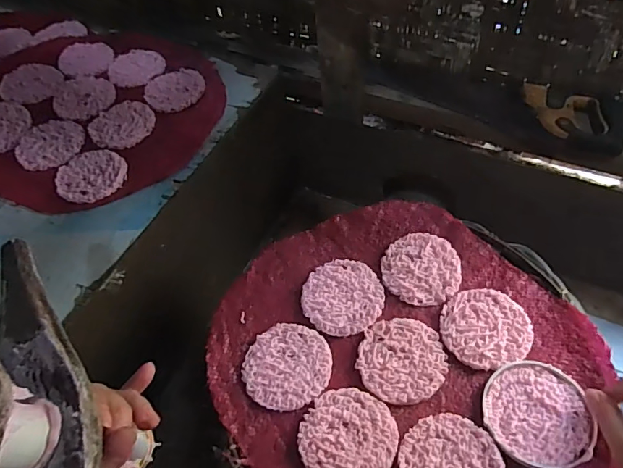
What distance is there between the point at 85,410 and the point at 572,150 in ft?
2.146

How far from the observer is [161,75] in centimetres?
65.2

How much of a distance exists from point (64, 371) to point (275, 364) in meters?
0.208

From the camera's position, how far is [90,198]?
533 mm

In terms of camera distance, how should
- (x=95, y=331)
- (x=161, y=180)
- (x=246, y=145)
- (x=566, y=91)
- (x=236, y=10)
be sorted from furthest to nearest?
(x=236, y=10)
(x=566, y=91)
(x=246, y=145)
(x=161, y=180)
(x=95, y=331)

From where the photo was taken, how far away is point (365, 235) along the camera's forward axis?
0.508 metres

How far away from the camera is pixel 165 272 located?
0.547 m

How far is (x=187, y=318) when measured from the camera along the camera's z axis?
23.52 inches

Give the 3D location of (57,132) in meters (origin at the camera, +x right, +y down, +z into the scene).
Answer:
(-0.316, -0.126, 0.600)

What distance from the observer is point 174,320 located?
57.7cm

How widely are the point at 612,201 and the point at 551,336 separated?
0.309 metres

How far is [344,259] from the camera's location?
487 mm

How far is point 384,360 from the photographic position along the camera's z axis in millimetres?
429

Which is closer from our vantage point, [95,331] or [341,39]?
[95,331]

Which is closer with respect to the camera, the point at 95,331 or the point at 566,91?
the point at 95,331

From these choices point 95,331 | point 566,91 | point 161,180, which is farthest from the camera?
point 566,91

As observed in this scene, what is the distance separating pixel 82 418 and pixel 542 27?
0.709 metres

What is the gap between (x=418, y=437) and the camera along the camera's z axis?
386 millimetres

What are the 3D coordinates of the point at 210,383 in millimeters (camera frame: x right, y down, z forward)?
(-90, 134, 423)

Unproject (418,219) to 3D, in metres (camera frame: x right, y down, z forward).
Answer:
(0.117, -0.015, 0.507)

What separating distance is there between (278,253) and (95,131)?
29.4 centimetres

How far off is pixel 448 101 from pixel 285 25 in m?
0.320
